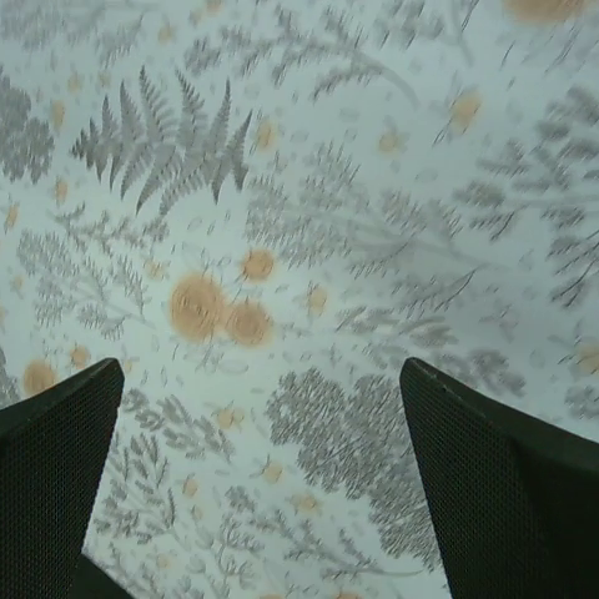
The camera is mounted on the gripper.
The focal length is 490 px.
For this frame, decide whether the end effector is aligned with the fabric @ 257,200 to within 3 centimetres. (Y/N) N
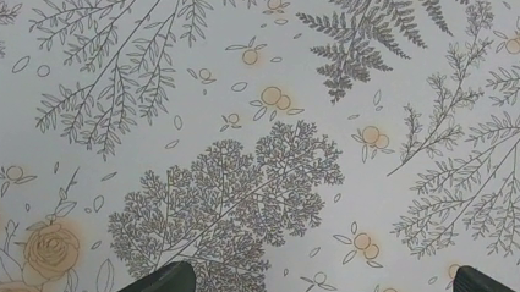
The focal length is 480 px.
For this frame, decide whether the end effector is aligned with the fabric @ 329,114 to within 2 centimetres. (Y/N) N
